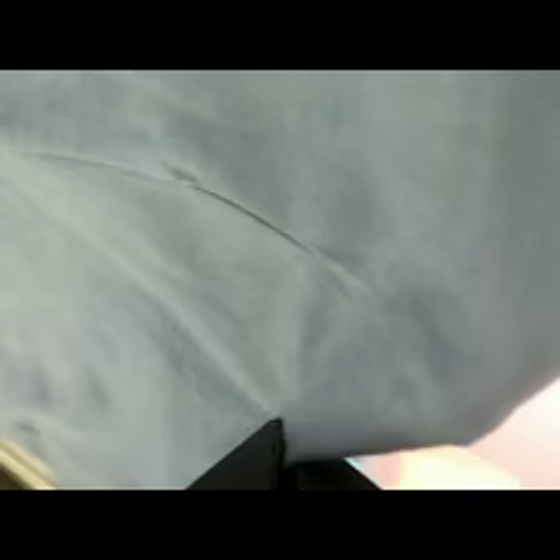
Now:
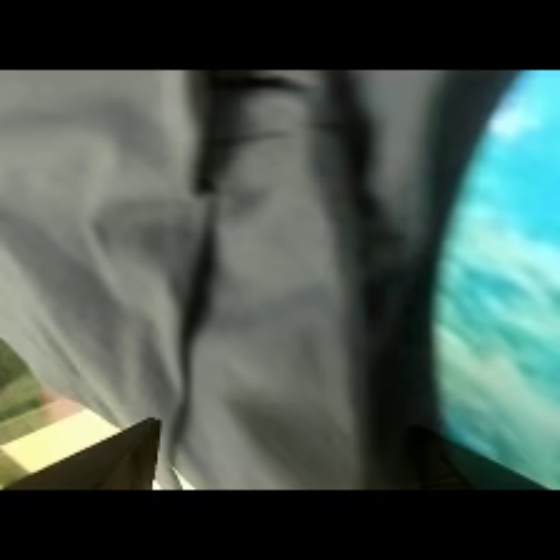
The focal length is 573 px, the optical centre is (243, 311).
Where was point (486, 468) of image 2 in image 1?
on the gripper
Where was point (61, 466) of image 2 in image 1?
on the gripper
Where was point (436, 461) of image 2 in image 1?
on the gripper
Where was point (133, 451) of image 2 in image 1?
on the gripper
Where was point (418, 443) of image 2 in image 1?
on the gripper
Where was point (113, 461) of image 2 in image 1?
on the gripper
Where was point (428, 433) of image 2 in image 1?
on the gripper
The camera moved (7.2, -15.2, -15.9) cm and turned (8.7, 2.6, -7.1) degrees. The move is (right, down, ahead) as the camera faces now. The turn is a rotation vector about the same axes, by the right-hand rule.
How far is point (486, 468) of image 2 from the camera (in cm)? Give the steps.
Match in image 1: it moves with the camera, so can't triangulate
Depth by eye ~ 12.6 cm
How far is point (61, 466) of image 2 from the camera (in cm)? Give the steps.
Match in image 1: it moves with the camera, so can't triangulate
Depth by eye ~ 12.4 cm
